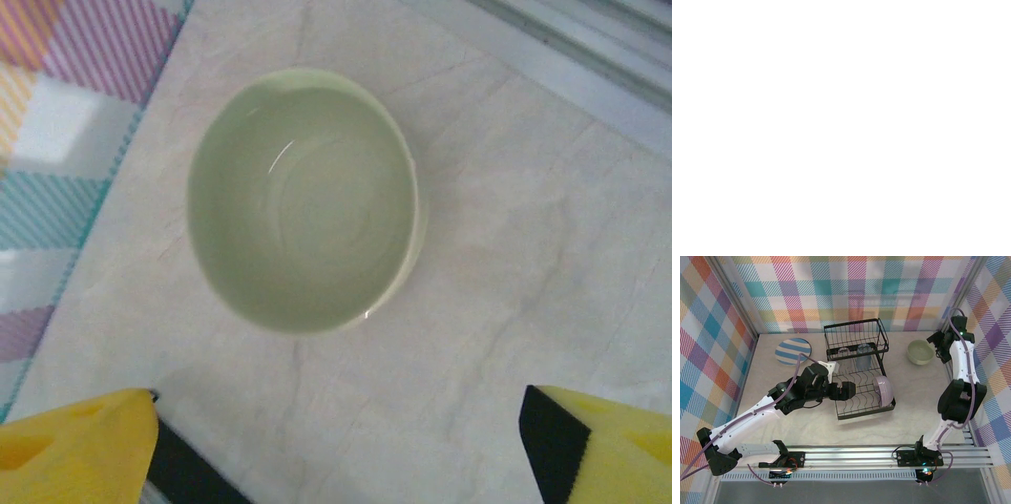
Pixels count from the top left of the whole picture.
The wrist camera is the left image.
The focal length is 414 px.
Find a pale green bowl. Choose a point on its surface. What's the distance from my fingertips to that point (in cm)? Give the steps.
Where the fingertips would meet: pixel (337, 409), depth: about 9.3 cm
Pale green bowl: pixel (305, 200), depth: about 31.1 cm
Ahead = object depth - fingertip depth = 31.1 - 9.3 = 21.8 cm
Right of the fingertips: about -2.1 cm
Down from the fingertips: about -7.5 cm
Straight-line distance = sqrt(ahead^2 + right^2 + down^2) = sqrt(21.8^2 + (-2.1)^2 + (-7.5)^2) = 23.1 cm
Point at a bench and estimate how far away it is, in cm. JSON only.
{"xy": [525, 263], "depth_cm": 24.9}
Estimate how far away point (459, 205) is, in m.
0.263
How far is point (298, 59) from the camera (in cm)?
30.5
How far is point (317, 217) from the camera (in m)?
0.307
